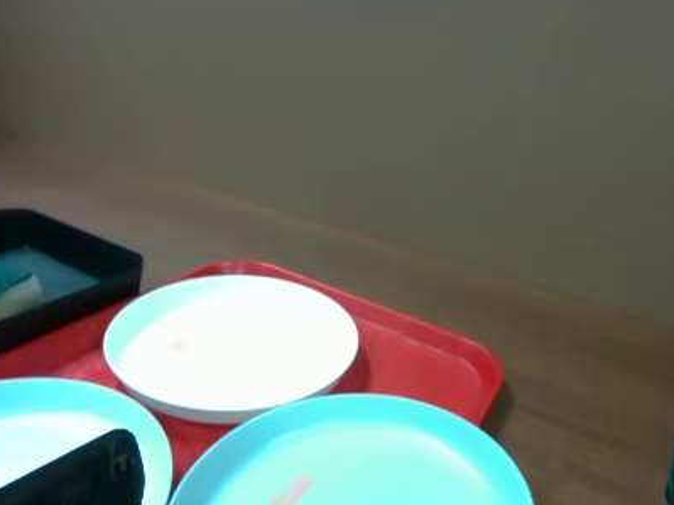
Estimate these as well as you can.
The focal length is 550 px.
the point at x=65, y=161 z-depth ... 85.9 centimetres
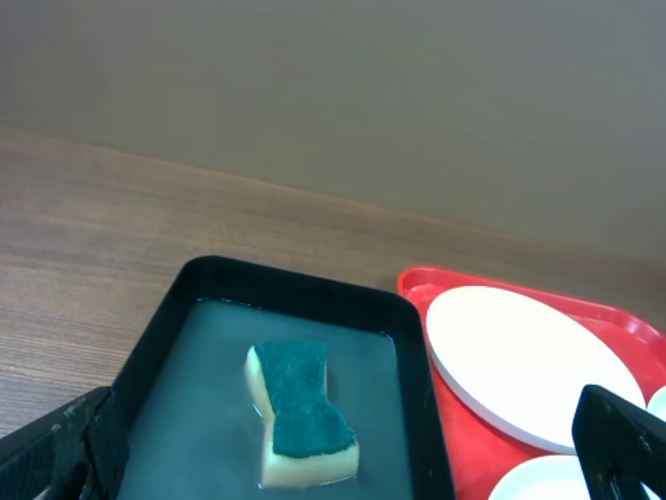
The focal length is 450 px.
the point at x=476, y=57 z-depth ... 53.1 centimetres
